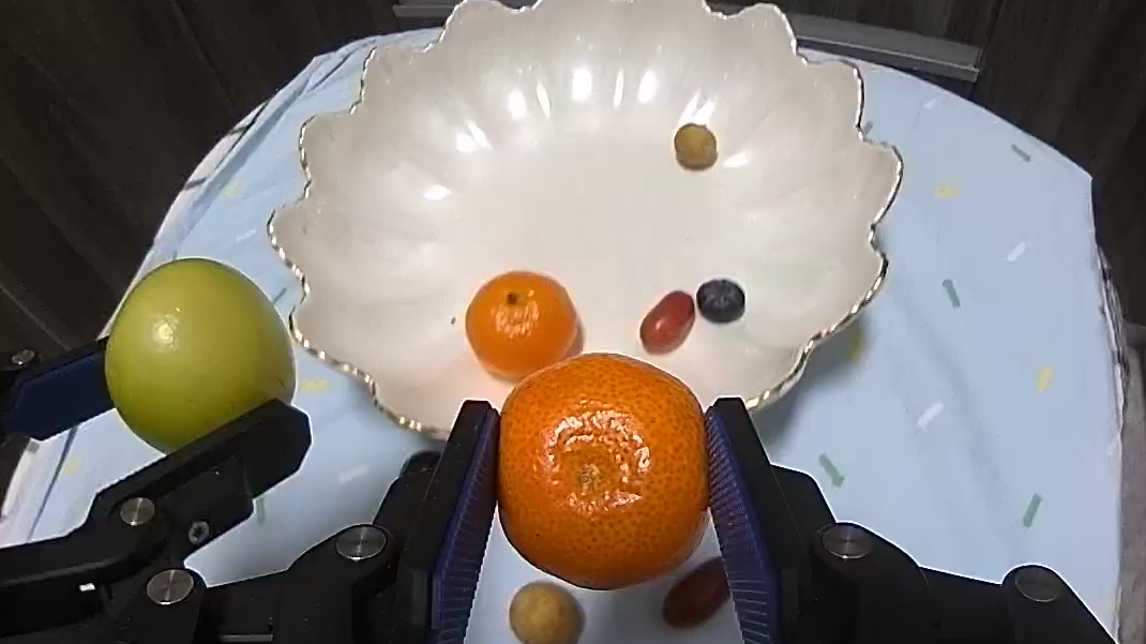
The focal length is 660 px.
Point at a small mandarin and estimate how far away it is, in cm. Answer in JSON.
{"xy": [522, 323], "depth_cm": 26.8}
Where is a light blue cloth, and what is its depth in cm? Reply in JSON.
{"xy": [1021, 276], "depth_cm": 29.1}
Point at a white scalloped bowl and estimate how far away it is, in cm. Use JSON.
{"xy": [419, 192], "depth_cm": 35.8}
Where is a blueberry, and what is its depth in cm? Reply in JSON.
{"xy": [720, 298], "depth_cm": 28.9}
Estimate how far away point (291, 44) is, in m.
0.75
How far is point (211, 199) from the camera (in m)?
0.39
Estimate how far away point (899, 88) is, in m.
0.39
